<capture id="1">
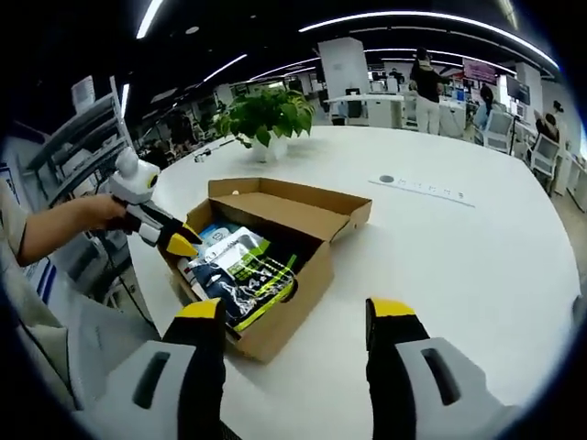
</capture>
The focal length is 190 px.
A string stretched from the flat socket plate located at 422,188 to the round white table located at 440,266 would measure 9 inches.
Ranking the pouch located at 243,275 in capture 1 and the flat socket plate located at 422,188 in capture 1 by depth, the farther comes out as the flat socket plate.
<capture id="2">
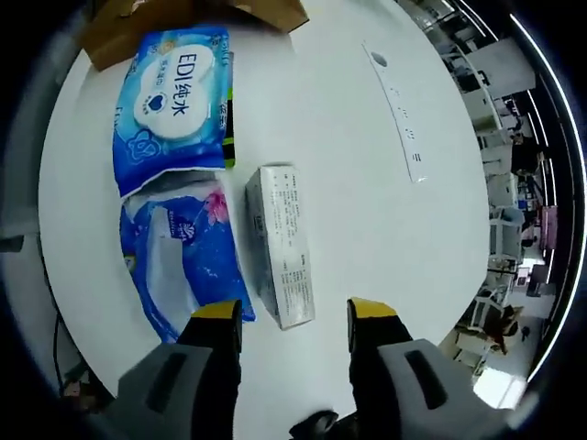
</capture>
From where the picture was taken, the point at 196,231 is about 5 inches away.
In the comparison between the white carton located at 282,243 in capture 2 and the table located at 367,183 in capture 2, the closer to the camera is the white carton.
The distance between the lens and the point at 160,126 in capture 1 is 172 inches.
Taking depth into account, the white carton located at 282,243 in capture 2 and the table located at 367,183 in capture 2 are 6 inches apart.
